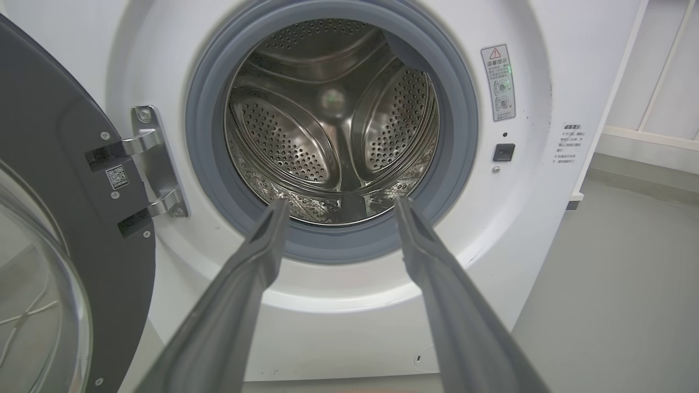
Prompt: Could you tell me how far apart the surface at (215, 177) and the surface at (504, 310) really are? I need it in millimeters. Digits only.
Response: 483

Prompt: Looking at this photo, what's the depth of the surface at (352, 314)? I need it in millimeters. Digits only.
Response: 419

Prompt: need distance the surface at (323, 311) to the surface at (349, 325)
I need it in millimeters. Digits only.
Response: 54

Prompt: the depth at the surface at (76, 183)? I need it in millimeters. Digits only.
Response: 224

Prompt: If I'm looking through this camera, how far away is the surface at (323, 311)? I need it in millimeters. Digits only.
Response: 415

Prompt: Need the camera-distance difference: the surface at (504, 310) minus the surface at (215, 177). I need it in millimeters. Digits only.
Response: 104

Prompt: From this vantage point, how far off is the surface at (349, 325)? I need it in millimeters. Digits only.
Response: 433

Prompt: The surface at (456, 131) is how far from the camera? I need it in millimeters. Digits only.
Response: 309

